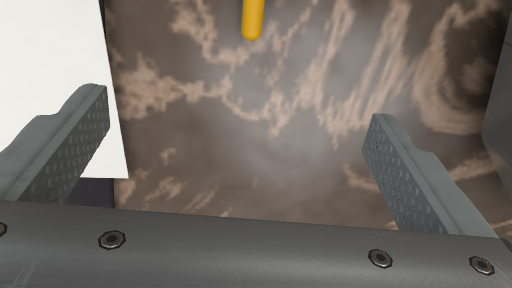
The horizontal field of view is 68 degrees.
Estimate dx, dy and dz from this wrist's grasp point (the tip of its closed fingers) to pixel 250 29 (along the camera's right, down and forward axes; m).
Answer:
(0.001, -0.097, 0.194)

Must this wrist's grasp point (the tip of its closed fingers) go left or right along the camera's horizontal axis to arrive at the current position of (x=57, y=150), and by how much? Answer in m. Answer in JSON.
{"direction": "left", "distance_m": 0.053}

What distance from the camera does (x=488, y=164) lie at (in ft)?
1.560

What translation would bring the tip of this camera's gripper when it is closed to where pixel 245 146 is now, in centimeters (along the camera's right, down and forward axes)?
(-0.6, 1.3, 29.2)

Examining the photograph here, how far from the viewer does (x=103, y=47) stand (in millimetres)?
372

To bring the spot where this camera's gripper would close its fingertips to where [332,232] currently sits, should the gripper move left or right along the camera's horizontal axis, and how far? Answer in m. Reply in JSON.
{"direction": "right", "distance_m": 0.022}

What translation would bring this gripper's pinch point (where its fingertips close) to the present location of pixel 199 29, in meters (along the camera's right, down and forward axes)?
(-0.050, -0.104, 0.215)

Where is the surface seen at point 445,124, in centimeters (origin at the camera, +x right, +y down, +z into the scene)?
(22.1, -2.3, 44.3)

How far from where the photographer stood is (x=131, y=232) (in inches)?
2.80

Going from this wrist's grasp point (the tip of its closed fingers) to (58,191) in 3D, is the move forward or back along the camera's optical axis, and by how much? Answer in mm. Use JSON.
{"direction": "back", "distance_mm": 48}

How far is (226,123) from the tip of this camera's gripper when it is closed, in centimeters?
27.6

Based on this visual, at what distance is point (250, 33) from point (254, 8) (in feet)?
0.076

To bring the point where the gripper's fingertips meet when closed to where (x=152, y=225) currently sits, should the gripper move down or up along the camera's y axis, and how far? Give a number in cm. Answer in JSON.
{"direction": "down", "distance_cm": 2.6}

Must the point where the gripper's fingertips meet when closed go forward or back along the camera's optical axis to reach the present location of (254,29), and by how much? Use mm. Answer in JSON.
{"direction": "forward", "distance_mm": 195}

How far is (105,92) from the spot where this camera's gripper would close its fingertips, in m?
0.056

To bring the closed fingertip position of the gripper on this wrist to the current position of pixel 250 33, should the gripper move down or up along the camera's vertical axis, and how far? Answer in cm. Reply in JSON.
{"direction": "up", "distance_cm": 9.4}

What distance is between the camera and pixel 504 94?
361 mm

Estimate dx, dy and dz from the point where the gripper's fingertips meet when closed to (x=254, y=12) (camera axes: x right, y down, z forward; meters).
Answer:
(0.005, -0.111, 0.186)
